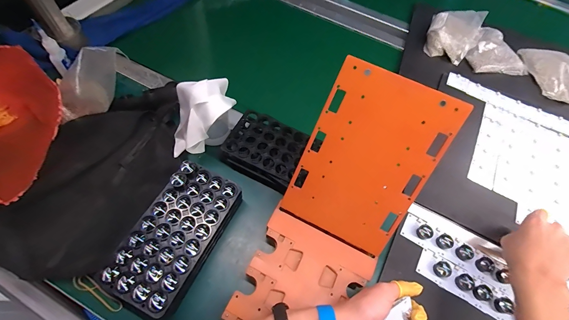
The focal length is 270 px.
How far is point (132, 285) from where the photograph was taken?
0.335 metres

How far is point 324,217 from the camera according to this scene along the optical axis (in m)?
0.396

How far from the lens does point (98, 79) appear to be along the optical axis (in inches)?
18.14

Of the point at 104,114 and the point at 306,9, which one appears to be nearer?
the point at 104,114

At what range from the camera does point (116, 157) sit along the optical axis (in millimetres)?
441

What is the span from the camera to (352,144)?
0.363m

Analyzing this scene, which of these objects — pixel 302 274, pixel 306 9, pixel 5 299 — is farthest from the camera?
pixel 306 9

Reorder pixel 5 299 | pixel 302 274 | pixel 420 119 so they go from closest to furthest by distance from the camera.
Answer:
pixel 420 119, pixel 302 274, pixel 5 299

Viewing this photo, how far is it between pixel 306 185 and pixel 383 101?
0.503ft

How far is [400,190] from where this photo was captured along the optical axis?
35.7cm

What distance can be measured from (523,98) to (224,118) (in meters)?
0.682

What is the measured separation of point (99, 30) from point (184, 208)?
480 mm

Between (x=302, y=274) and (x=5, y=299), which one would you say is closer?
(x=302, y=274)

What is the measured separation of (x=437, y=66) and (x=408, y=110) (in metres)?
0.435

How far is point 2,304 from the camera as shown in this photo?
458 mm

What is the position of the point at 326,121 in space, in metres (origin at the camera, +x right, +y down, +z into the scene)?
(0.057, -0.053, 0.361)

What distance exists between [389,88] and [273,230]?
0.255 meters

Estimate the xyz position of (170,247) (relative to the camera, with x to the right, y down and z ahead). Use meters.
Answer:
(-0.153, 0.118, 0.361)

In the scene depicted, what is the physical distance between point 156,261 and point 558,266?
51.6cm

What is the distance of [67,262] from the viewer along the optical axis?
0.375 metres

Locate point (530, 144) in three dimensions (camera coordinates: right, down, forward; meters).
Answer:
(0.516, -0.033, 0.562)

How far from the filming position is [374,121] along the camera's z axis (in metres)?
0.348

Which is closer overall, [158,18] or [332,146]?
[332,146]
